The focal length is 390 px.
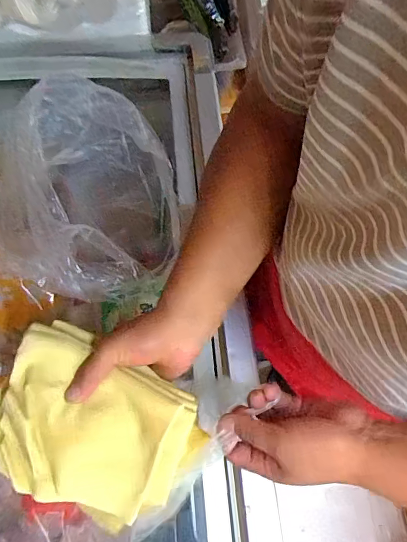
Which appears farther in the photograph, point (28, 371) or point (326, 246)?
point (28, 371)

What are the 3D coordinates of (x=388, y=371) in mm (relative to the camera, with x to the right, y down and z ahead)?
(139, 76, 296)

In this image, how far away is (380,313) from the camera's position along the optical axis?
28.6cm

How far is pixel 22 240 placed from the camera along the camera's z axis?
525 millimetres

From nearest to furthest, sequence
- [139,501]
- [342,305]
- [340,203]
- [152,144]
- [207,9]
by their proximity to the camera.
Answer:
[340,203] < [342,305] < [139,501] < [152,144] < [207,9]

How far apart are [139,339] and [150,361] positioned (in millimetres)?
27

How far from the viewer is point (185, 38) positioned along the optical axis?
0.803 metres

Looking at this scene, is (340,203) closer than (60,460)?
Yes

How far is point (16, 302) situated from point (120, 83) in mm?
434

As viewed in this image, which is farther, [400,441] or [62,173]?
[62,173]

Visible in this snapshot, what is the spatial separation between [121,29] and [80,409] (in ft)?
2.254

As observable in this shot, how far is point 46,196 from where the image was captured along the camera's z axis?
0.550m

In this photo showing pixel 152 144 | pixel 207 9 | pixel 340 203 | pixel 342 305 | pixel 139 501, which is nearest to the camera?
pixel 340 203

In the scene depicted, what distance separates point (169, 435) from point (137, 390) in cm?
5.4

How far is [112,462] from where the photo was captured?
379 mm

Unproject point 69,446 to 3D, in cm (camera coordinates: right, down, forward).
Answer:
(-12.9, 16.9, 37.8)

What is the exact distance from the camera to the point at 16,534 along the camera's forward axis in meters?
0.541

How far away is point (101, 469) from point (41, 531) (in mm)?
281

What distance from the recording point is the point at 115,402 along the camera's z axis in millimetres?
391

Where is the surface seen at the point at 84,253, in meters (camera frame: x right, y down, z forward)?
(-0.154, -0.023, 0.512)

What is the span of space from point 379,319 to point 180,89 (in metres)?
0.633

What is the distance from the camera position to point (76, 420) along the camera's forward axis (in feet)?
1.262

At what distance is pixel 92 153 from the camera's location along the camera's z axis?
0.620 meters
